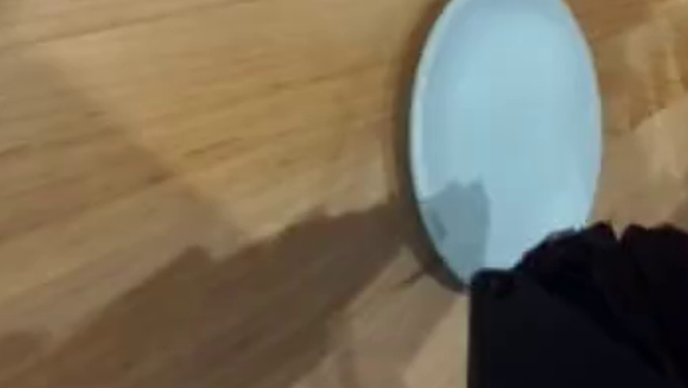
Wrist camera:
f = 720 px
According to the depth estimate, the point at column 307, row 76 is 20 cm from the camera.
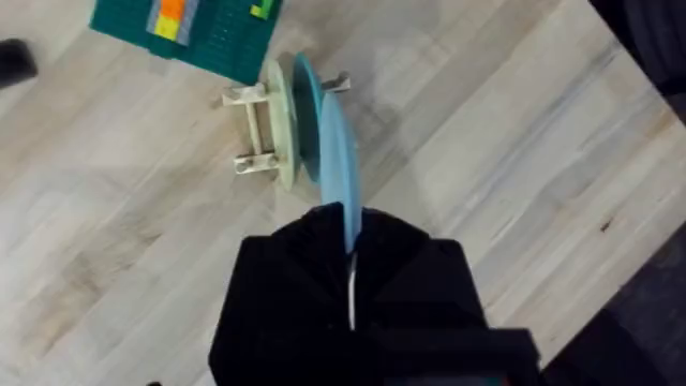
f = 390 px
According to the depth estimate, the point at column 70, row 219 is 39 cm from the camera.
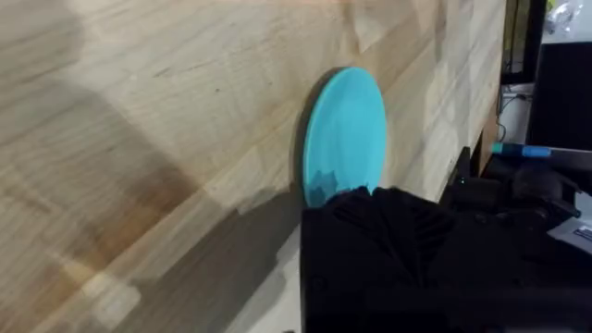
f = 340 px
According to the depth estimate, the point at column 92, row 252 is 11 cm from the camera.
